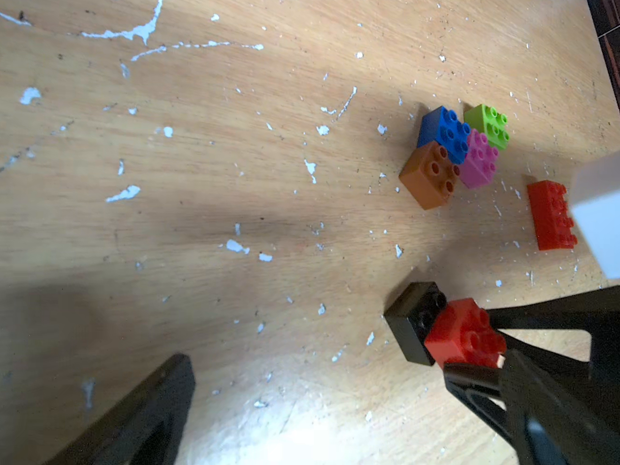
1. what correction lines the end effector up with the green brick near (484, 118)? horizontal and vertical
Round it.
13 centimetres to the right; 2 centimetres up.
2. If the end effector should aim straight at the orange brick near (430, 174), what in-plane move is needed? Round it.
6 centimetres to the right; 0 centimetres up.
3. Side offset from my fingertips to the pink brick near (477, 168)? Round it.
11 centimetres to the right.
